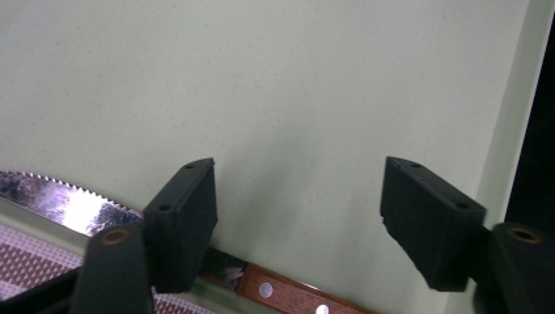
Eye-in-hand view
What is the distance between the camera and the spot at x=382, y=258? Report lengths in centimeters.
15.1cm.
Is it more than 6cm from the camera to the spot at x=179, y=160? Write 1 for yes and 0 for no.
1
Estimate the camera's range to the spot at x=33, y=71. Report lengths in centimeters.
12.0cm.
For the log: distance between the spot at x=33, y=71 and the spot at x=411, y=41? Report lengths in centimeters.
19.9cm.
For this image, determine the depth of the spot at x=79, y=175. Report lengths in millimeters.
118mm.
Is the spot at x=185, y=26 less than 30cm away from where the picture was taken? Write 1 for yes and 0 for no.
1
